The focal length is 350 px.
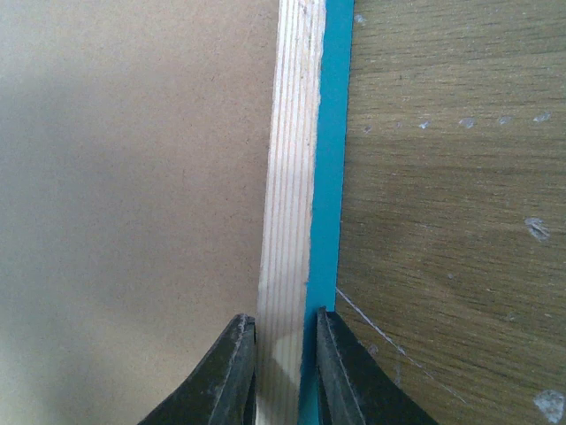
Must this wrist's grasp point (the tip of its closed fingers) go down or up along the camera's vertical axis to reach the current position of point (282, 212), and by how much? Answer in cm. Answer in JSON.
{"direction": "up", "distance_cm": 3.3}

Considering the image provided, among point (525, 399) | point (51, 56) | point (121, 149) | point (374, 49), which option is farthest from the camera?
point (51, 56)

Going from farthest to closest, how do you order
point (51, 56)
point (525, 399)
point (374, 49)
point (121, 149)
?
point (51, 56)
point (121, 149)
point (374, 49)
point (525, 399)

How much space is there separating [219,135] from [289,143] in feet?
0.136

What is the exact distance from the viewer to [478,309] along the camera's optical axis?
0.084 metres

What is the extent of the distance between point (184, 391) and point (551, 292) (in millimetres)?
80

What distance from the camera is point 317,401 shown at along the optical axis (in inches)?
3.49

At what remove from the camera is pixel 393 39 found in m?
0.100

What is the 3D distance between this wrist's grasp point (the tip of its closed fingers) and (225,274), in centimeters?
3.2

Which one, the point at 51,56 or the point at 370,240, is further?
the point at 51,56

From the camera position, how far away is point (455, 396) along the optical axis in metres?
0.085

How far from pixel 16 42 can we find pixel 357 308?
25.4 cm

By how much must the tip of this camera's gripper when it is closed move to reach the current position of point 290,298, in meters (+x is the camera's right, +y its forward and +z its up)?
(0.001, -0.010, 0.012)

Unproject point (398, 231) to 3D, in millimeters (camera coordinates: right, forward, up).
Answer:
(31, 95, -5)

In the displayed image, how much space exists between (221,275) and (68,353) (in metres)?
0.100

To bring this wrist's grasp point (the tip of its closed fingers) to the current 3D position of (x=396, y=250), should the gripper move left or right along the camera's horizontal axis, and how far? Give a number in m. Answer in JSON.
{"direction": "right", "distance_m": 0.030}

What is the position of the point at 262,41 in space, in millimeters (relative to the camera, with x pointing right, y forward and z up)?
(-8, 117, 59)

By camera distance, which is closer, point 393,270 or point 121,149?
point 393,270

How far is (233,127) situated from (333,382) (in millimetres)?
86

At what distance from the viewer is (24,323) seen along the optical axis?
0.182 metres

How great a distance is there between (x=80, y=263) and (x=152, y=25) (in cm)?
11.1

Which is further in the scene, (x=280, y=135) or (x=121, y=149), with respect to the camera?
(x=121, y=149)

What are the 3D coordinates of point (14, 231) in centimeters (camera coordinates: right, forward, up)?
(-15.4, 19.5, -1.0)

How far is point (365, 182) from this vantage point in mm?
101

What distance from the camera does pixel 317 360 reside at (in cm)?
8.9

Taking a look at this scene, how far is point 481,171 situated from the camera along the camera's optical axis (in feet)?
0.283

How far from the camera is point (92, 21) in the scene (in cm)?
17.0
